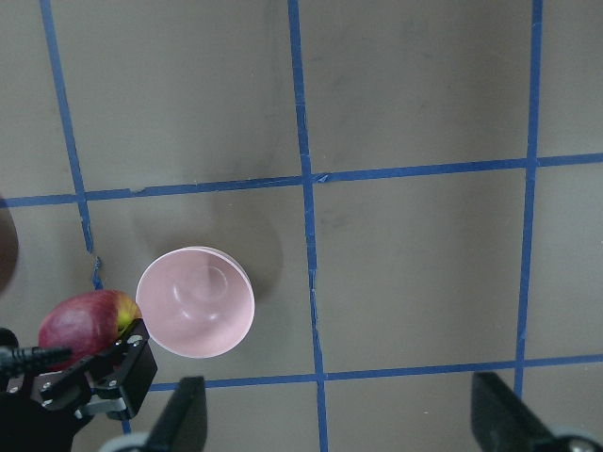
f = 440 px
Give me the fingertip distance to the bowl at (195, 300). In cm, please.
36.6 cm

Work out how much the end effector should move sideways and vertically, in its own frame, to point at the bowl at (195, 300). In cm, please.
13.8 cm left, then 6.1 cm down

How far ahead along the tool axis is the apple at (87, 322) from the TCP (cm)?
17.0 cm

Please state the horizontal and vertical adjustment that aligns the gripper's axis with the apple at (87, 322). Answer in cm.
17.9 cm left, then 3.3 cm down

